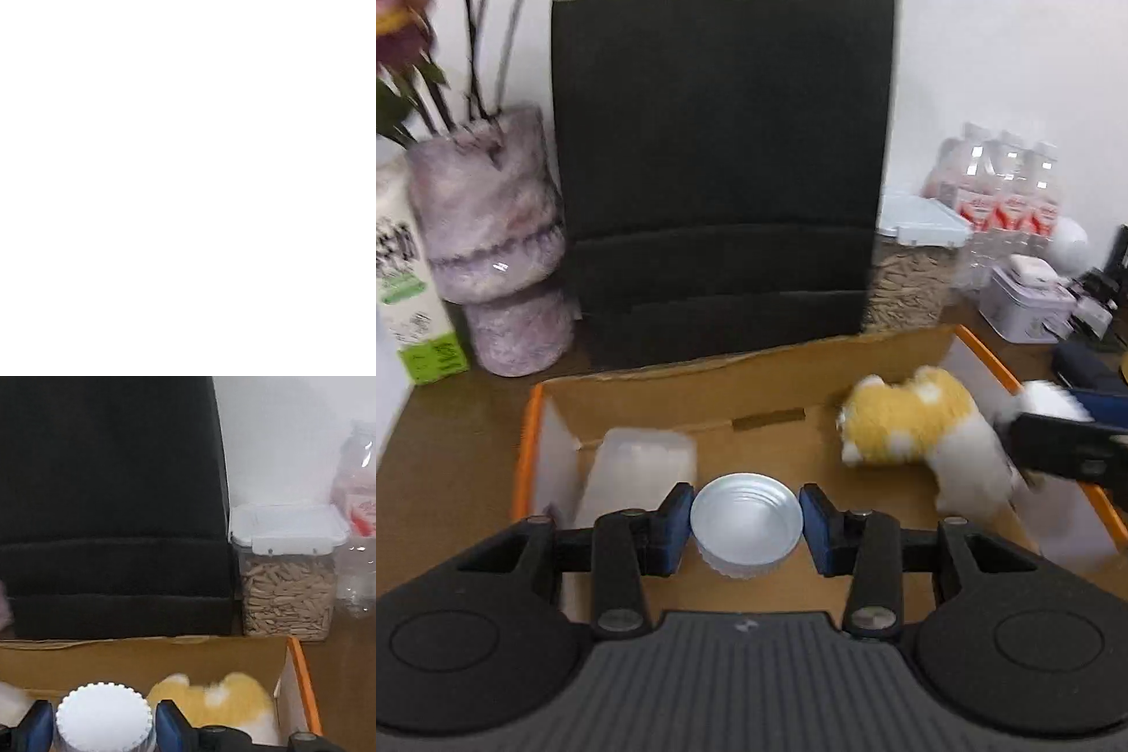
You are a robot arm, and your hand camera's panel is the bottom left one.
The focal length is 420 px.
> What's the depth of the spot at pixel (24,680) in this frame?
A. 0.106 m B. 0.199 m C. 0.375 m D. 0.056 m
C
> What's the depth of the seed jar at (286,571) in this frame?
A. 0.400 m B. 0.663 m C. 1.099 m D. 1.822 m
A
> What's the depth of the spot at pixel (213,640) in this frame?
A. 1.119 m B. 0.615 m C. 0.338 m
C
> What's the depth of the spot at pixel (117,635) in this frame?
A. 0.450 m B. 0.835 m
A
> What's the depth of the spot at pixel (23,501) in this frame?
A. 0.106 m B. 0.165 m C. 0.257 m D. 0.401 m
D
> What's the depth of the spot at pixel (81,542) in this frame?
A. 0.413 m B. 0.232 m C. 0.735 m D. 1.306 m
A
